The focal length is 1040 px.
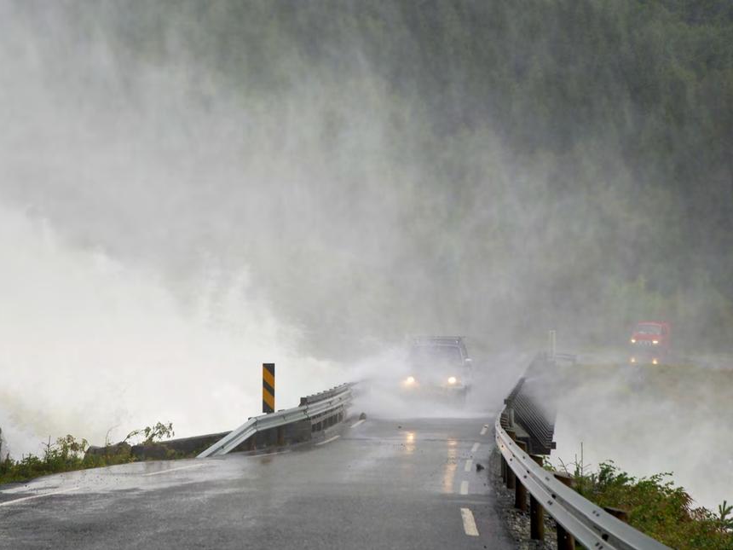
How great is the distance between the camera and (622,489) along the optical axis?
15967mm

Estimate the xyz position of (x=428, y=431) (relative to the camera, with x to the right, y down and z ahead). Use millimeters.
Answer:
(1474, 3740, 24720)

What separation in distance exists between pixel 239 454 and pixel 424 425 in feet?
28.6

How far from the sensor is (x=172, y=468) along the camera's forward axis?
15.9 metres

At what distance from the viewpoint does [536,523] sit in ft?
32.8

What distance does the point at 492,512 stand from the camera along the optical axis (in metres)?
11.4

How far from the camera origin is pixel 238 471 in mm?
15358

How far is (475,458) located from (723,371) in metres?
32.7

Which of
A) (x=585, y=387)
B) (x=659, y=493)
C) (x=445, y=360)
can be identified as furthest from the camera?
(x=585, y=387)

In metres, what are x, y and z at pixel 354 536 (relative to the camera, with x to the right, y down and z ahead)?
(-0.11, 2.35, 9.32)

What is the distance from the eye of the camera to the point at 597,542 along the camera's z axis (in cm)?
720

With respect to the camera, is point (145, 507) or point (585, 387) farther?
point (585, 387)

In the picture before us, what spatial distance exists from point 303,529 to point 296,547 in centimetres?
100

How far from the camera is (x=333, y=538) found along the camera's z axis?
9.22 metres

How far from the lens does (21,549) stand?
842 centimetres

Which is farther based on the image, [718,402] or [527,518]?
[718,402]

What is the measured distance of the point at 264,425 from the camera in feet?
65.8

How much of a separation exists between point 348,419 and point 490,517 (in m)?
18.7

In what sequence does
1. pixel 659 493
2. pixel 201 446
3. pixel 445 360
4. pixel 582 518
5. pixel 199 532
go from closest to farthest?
pixel 582 518 < pixel 199 532 < pixel 659 493 < pixel 201 446 < pixel 445 360

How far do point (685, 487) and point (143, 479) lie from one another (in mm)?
30329

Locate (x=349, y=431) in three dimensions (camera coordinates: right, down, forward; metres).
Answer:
(-0.40, 3.78, 25.05)

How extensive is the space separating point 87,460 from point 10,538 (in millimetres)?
8131
